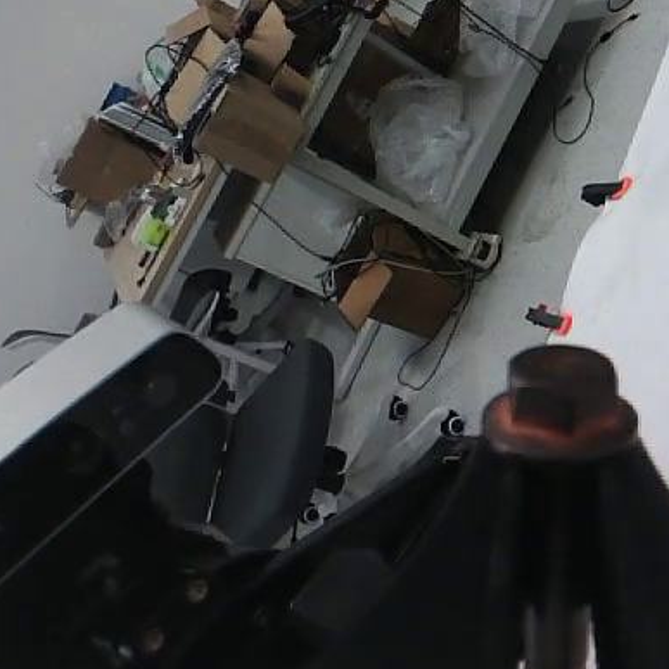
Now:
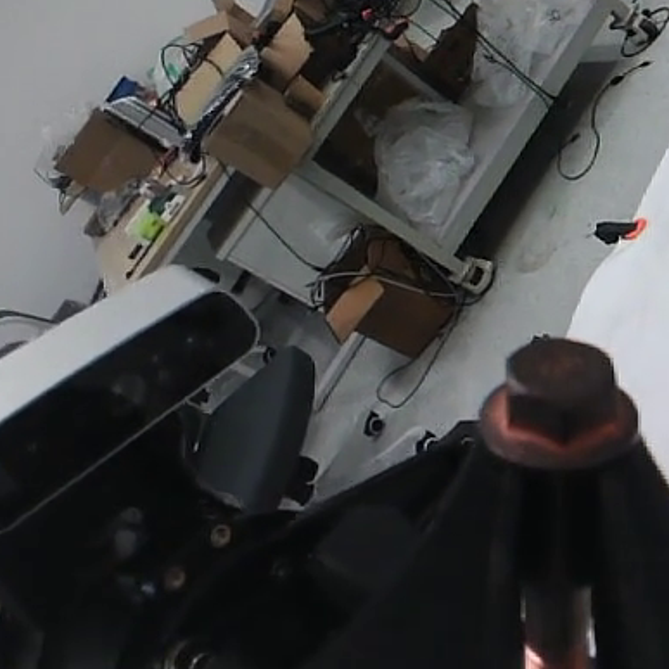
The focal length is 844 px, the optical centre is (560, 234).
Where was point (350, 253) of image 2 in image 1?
[355, 239]
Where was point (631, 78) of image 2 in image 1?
[620, 33]
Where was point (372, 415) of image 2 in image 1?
[395, 400]
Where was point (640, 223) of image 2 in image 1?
[626, 182]
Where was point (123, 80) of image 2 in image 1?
[115, 87]
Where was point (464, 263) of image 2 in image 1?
[470, 239]
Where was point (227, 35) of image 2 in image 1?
[209, 30]
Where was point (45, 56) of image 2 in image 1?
[33, 69]
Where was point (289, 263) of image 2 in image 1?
[298, 256]
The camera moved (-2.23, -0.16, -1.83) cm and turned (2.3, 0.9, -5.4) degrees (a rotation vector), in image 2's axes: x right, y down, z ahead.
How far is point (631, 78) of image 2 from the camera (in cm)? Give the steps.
In image 1: (620, 33)
Lens distortion: small
Without the rotation = (620, 33) rotated by (-2.3, -0.9, 5.4) degrees = (623, 74)
Shift in x = 623 - 631 = -8 px, too small to triangulate
Depth ≈ 231.2 cm
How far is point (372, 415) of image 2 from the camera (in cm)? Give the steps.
In image 1: (395, 400)
Lens distortion: small
Without the rotation = (395, 400) rotated by (-2.3, -0.9, 5.4) degrees = (363, 419)
Shift in x = 363 - 372 = -9 px, too small to triangulate
Depth ≈ 244.8 cm
